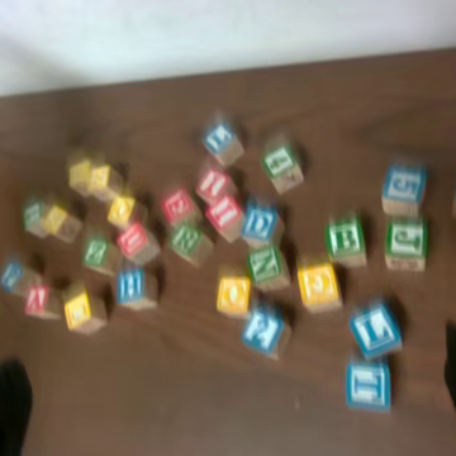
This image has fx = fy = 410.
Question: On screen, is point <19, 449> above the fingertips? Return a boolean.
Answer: False

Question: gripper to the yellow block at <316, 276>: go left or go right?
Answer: right

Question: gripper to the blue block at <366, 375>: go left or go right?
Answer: right

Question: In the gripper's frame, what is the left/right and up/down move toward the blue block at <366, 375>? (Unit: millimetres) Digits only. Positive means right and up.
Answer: 105, -154

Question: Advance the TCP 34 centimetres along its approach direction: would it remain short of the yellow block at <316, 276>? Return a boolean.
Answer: False

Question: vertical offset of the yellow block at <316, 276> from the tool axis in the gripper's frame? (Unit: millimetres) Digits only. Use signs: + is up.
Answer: -111

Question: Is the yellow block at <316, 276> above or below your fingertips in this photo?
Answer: Above

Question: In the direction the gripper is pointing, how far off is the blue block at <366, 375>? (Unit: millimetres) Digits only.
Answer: 157

